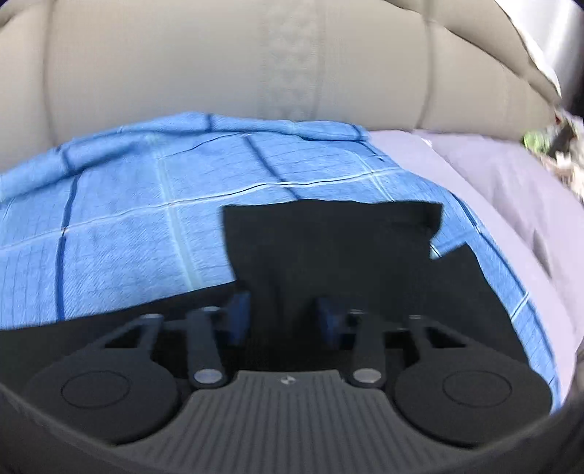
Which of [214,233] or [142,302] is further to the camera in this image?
[214,233]

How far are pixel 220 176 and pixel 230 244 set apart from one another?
0.086 meters

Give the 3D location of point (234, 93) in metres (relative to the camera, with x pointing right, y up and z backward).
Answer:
(-0.064, 0.156, -0.274)

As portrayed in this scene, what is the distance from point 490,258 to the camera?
0.770ft

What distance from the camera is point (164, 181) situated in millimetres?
217

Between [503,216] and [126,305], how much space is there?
533mm

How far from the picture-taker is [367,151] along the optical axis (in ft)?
1.071

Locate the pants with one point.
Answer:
(329,237)

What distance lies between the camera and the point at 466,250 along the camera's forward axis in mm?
224

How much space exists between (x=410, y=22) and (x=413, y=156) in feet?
0.763

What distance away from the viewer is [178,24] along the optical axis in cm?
20.9

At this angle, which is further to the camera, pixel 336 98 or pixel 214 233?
pixel 336 98

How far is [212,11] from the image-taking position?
8.35 inches

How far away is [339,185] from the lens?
0.802 ft

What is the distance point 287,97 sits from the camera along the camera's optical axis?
0.979 feet

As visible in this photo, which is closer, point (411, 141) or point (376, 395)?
point (376, 395)

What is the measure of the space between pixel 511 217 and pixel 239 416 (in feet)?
1.714

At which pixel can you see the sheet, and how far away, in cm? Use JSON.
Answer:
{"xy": [128, 237], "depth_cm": 17.0}

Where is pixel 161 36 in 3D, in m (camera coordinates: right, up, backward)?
(-0.139, 0.208, -0.209)
